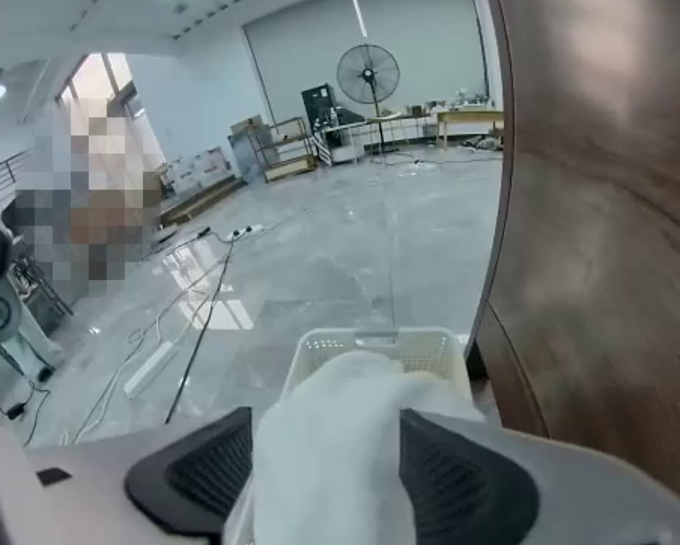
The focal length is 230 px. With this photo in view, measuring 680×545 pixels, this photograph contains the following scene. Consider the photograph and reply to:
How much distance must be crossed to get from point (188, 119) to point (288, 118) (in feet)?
6.269

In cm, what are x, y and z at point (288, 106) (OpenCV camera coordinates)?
(-81.4, -282.0, 336.2)

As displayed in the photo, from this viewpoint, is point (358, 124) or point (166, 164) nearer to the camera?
point (358, 124)

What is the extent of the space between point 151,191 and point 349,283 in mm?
5140

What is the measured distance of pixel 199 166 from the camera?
10.617 feet

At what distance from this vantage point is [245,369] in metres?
0.521

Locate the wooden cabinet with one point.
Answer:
(619, 298)

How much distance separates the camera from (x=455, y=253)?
0.760m

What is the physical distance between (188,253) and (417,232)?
1.432 metres

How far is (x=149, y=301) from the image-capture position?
3.078ft

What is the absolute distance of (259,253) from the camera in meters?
1.073

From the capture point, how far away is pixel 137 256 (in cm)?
161.8

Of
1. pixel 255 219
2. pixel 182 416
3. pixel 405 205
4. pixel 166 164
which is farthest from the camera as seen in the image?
pixel 166 164

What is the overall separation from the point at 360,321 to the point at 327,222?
29.78 inches

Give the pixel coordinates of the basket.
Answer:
[355, 347]

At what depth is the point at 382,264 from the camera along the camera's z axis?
790 millimetres

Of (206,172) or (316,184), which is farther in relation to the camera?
(206,172)

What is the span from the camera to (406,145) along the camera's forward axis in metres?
3.301

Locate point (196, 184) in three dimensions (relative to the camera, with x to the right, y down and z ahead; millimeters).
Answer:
(-2396, -1557, 3342)

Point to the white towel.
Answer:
(333,524)
